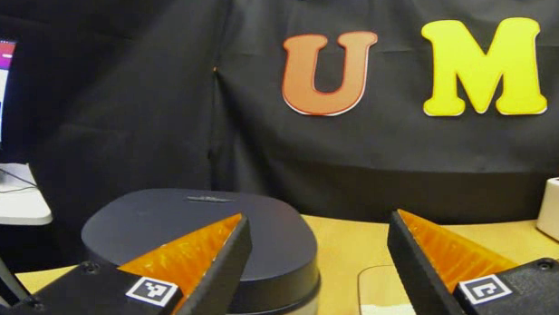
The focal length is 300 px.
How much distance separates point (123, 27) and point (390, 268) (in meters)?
1.052

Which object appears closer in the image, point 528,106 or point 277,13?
point 528,106

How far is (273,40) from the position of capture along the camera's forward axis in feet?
2.980

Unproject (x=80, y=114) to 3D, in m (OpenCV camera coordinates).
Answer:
(-0.650, -0.106, 0.760)

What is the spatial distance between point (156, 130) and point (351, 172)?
653mm

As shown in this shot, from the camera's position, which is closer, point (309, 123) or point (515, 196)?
point (515, 196)

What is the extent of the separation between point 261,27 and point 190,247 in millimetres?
990

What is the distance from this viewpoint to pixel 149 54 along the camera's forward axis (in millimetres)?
857

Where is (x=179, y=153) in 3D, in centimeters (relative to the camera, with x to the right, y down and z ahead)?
(-35.8, -0.1, 99.5)

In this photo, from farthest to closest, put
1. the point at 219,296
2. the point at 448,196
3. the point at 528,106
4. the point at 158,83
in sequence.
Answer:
the point at 158,83, the point at 448,196, the point at 528,106, the point at 219,296

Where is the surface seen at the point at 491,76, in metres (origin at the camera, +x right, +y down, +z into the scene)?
(0.508, -0.196, 0.526)

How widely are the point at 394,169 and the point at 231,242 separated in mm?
647

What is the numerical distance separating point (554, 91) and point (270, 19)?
37.23 inches

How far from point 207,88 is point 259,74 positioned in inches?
9.13

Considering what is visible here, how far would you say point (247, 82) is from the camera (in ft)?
3.101

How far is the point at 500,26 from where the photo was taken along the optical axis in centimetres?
48.3

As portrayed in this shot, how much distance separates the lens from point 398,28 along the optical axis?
2.170 ft

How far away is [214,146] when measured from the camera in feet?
3.499

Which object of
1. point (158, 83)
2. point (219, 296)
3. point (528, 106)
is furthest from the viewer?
point (158, 83)

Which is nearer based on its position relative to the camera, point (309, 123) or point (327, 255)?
point (327, 255)

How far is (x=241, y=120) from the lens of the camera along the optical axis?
96.8cm

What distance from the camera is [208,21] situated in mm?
968

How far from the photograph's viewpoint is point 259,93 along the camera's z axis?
3.020 ft
